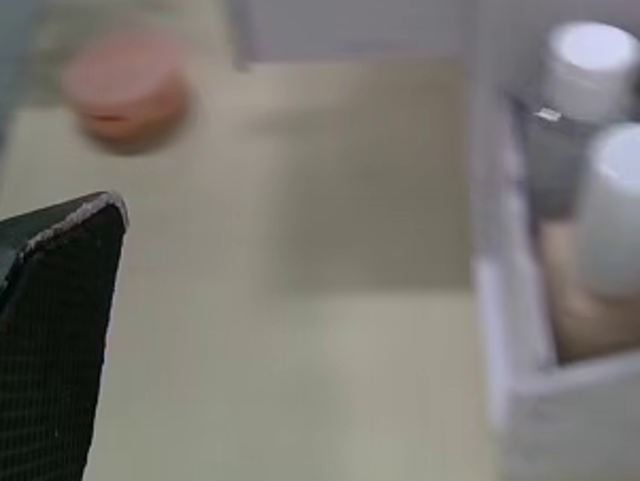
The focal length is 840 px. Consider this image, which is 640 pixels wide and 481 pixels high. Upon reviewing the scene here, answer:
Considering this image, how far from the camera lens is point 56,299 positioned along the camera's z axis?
0.260 ft

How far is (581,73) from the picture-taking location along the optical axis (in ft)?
0.737

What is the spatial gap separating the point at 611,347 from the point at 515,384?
32 mm

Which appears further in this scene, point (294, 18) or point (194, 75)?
point (194, 75)

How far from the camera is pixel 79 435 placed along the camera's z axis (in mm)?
87

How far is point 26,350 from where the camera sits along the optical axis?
7.3 centimetres

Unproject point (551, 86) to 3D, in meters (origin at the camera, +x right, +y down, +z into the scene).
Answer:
(0.068, -0.045, 0.240)

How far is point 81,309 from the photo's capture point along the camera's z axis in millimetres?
87

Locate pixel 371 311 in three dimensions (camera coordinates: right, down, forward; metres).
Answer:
(0.019, 0.026, 0.316)

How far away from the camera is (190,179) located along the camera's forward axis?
1.173 feet

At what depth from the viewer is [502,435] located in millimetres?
267

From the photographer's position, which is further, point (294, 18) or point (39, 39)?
point (39, 39)

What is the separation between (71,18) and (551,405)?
31.0 cm

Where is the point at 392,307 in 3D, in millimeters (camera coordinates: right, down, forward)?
(27, 24, 316)

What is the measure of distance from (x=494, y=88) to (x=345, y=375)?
0.114 meters

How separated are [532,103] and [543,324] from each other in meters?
0.089

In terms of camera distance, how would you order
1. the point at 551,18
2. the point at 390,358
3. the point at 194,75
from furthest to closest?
the point at 194,75, the point at 390,358, the point at 551,18

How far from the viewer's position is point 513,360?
0.858 feet

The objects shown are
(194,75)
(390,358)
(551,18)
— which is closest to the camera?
(551,18)

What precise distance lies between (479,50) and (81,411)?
21.8cm

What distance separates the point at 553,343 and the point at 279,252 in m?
0.125

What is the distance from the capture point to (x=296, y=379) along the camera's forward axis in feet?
0.996
